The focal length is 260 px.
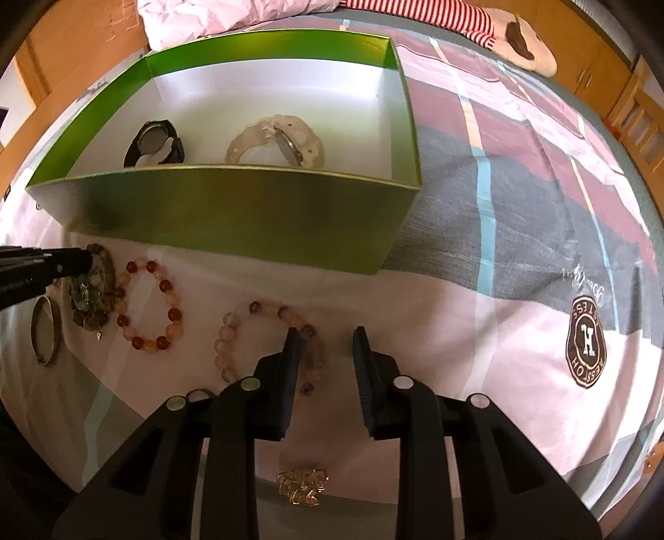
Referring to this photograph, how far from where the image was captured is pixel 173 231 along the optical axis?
0.122m

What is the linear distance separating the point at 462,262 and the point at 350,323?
82mm

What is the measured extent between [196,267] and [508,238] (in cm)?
21.5

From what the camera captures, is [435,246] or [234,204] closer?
[234,204]

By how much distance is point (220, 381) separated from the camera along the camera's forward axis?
4.52 inches

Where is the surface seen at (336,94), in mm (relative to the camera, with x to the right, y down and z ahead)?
(8, -178, 215)

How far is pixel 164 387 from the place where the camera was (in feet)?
0.360

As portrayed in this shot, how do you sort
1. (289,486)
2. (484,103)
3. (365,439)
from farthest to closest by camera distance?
(484,103)
(365,439)
(289,486)

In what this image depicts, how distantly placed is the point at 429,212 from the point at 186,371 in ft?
0.583

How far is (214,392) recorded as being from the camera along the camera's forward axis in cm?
11.2

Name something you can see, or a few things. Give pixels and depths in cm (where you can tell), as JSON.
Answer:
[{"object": "pale pink bead bracelet", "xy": [233, 332]}, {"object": "gold trinket", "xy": [303, 486], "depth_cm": 8.5}]

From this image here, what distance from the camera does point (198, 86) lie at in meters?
0.210

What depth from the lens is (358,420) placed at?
0.111m

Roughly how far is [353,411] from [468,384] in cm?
6.6

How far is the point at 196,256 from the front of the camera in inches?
5.53

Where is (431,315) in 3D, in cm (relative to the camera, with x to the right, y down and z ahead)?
(5.8, 2.5, 13.3)

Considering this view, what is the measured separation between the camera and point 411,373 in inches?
4.76

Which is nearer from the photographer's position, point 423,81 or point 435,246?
point 435,246
